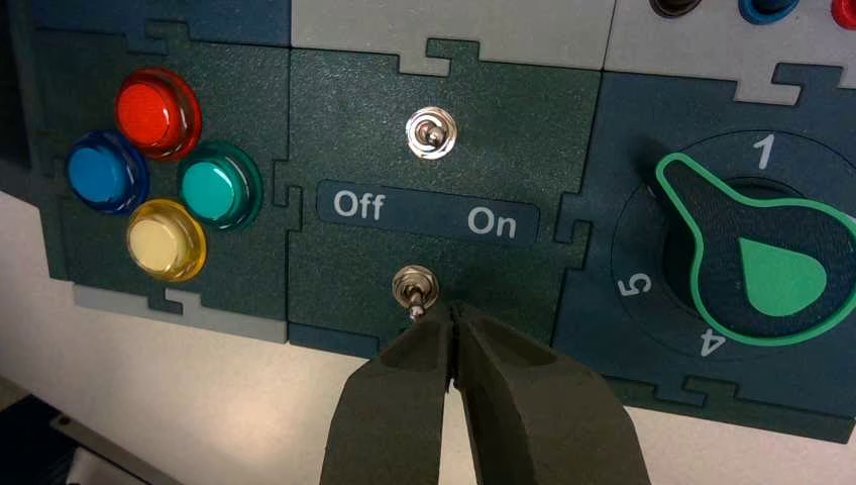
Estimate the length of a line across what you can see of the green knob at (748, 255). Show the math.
Real size ≈ 3.7 cm
Endpoints: (722, 333), (768, 200)
Size in the image = sqrt((768 - 722)^2 + (333 - 200)^2) = 141 px
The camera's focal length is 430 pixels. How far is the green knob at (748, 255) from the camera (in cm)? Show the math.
Distance from the camera = focal length * real size / size in the image = 430 * 3.7 / 141 = 11.3 cm
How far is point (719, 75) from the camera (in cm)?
12.0
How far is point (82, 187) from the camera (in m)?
0.159
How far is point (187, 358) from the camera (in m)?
0.288
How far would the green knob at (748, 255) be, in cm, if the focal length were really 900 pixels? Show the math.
Distance from the camera = focal length * real size / size in the image = 900 * 3.7 / 141 = 23.6 cm
